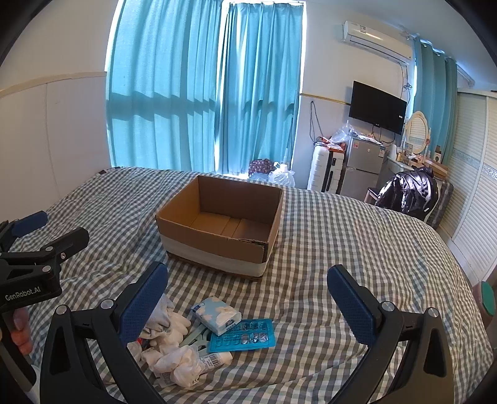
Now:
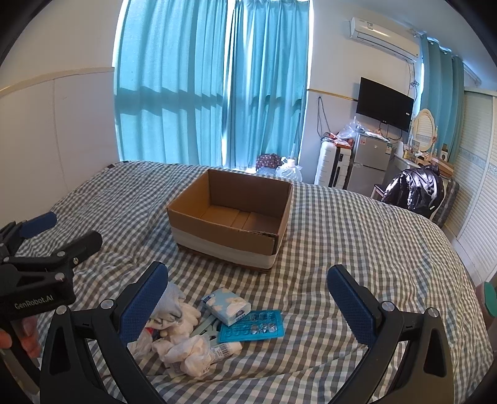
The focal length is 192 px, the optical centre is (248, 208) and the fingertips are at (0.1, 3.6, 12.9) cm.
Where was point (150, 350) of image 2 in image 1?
[139, 360]
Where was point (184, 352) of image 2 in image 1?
[173, 363]
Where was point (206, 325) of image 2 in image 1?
[195, 334]
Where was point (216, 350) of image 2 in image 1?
[206, 361]
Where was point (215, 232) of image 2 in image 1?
[204, 240]
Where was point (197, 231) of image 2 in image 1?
[186, 239]
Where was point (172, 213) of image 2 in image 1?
[161, 220]
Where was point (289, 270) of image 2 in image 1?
[281, 278]
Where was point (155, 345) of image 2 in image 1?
[144, 354]
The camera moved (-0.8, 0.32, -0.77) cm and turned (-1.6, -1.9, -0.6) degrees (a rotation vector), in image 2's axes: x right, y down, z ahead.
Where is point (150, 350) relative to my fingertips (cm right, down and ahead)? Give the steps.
Match in image 1: (139, 360)
Lens distortion: too large to triangulate
Depth by eye ≈ 19.5 cm
Right of the camera ≈ -14.3 cm
Down from the camera ≈ 20.7 cm
Offset = (right, down, depth) - fingertips = (-14.3, 20.7, 19.5) - (0.1, 3.6, 12.9) = (-14.4, 17.1, 6.6) cm
Would the fingertips close on that exact spot? no
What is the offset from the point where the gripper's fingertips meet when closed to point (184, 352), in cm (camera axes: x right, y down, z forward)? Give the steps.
Match in image 1: (173, 363)
Lens distortion: too large to triangulate
Depth by eye ≈ 17.1 cm
Right of the camera ≈ -7.5 cm
Down from the camera ≈ 17.1 cm
Offset = (right, down, depth) - fingertips = (-7.5, 17.1, 17.1) - (0.1, 3.6, 12.9) = (-7.6, 13.5, 4.2) cm
Would the fingertips close on that exact spot? no
